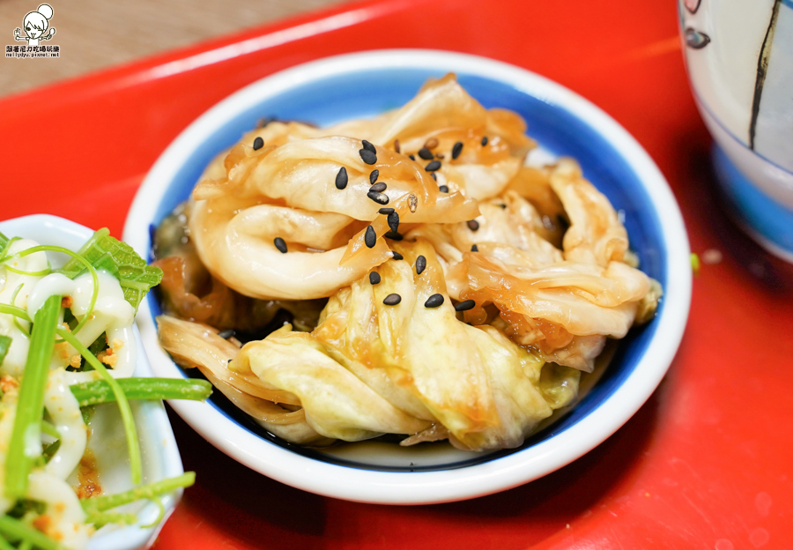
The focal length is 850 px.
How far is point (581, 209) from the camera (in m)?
0.193
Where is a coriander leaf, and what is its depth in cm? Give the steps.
Pixel: (116, 265)
Edge pixels: (80, 248), (158, 284)
Size in the image = sqrt((158 - 80)**2 + (284 - 248)**2) = 86 px
Real size ~ 1.7 cm
Depth = focal length * real size / size in the image = 850 * 1.7 / 86 = 16.8 cm
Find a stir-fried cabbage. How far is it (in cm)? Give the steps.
Pixel: (401, 276)
Edge pixels: (168, 276), (658, 286)
Size in the image = sqrt((658 - 168)**2 + (286 - 276)**2) = 490 px
Real size ~ 10.0 cm
Depth = focal length * real size / size in the image = 850 * 10.0 / 490 = 17.3 cm
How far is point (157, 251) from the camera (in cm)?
18.9
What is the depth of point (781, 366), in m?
0.198
